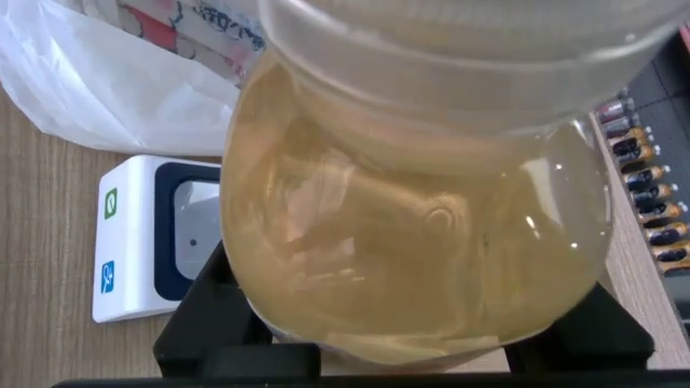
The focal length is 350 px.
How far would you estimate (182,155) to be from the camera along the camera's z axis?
0.235 meters

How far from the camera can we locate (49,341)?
202 mm

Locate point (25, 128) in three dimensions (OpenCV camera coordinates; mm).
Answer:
(-207, -41, 222)

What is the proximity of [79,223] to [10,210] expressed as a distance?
0.113ft

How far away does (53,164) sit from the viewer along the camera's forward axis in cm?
22.8

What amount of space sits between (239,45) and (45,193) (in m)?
0.236

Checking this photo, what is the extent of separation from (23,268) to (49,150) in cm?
7.7

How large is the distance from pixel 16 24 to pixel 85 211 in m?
0.115

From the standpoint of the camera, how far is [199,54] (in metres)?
0.339

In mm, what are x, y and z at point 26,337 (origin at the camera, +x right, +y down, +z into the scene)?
(-181, 82, 196)

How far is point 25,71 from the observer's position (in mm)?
205

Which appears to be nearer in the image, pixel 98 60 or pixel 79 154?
pixel 98 60

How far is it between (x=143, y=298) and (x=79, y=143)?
0.122 m

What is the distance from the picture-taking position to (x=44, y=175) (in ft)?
0.731

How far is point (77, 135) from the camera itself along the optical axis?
0.222 meters

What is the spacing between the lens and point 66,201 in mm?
227

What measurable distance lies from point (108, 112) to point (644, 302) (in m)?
0.349

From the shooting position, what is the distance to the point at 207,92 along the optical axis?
0.244 meters

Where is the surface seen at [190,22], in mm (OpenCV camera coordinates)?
(-150, -165, 335)
